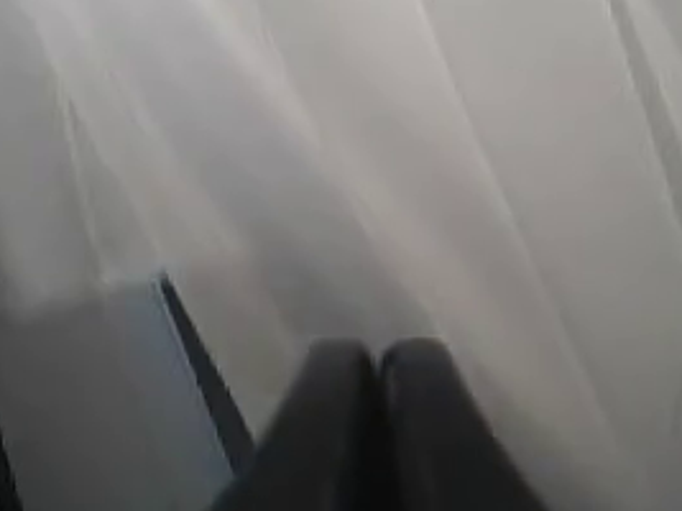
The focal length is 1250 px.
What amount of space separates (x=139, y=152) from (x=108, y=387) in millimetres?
238

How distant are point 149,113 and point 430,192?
0.223 m

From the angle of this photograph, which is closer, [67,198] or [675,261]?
[675,261]

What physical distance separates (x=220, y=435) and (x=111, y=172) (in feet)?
0.830

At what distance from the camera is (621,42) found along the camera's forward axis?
81.3 centimetres

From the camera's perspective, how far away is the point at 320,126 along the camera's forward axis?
0.887m

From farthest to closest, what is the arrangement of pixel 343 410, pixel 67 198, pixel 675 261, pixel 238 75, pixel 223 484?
pixel 223 484 > pixel 67 198 > pixel 238 75 > pixel 675 261 > pixel 343 410

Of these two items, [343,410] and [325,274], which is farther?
[325,274]

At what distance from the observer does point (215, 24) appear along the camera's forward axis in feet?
2.947

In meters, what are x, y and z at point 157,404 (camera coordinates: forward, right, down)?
(1.091, -0.155, 0.124)

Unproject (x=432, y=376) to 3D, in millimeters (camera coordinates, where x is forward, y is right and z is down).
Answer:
(110, 8, 10)

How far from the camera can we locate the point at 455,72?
0.851 m

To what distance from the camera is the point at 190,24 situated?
35.61 inches

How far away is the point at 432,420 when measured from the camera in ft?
0.331

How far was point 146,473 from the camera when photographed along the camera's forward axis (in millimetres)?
1122

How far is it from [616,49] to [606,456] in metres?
0.281

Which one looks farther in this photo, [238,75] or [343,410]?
[238,75]

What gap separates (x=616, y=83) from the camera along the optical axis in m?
0.821

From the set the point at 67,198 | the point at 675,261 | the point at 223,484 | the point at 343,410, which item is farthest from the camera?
the point at 223,484

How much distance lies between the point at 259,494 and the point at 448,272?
31.41 inches

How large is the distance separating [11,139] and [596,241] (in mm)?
450

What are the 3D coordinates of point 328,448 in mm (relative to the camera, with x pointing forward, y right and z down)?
(96, -1, 14)

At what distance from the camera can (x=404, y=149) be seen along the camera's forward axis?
2.861 ft
